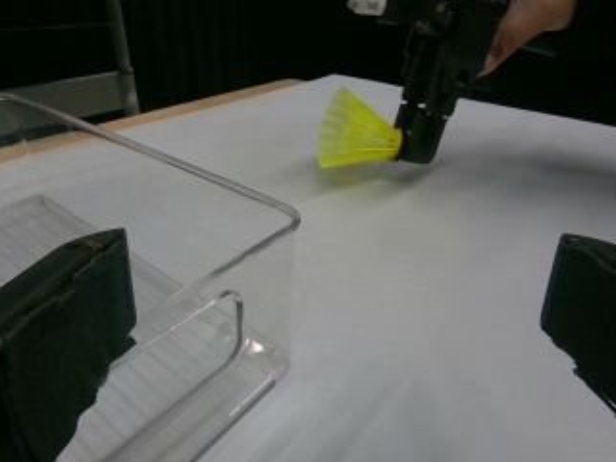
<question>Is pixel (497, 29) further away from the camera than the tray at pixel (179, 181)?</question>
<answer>Yes.</answer>
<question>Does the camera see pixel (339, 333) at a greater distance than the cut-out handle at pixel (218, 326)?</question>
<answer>Yes.</answer>
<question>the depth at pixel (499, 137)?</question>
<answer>Pixel (499, 137) appears at a camera distance of 47.5 cm.</answer>
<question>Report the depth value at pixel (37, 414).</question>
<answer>As far as I can tell, pixel (37, 414) is 6.0 cm from the camera.</answer>
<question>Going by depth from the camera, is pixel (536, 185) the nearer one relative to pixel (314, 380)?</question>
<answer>No.</answer>
